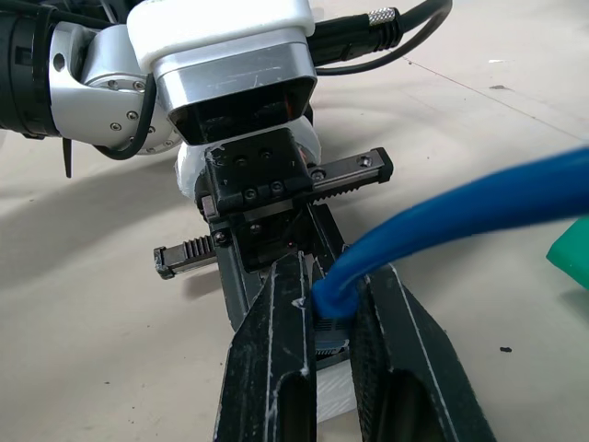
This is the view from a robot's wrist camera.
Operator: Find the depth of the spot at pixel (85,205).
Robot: Around 0.219 meters
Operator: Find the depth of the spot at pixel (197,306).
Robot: Around 0.153 meters
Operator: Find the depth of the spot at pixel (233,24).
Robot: Around 0.082 meters
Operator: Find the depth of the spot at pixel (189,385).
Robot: Around 0.130 meters
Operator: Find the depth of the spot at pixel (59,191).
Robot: Around 0.234 meters
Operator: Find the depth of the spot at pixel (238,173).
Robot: Around 0.124 meters
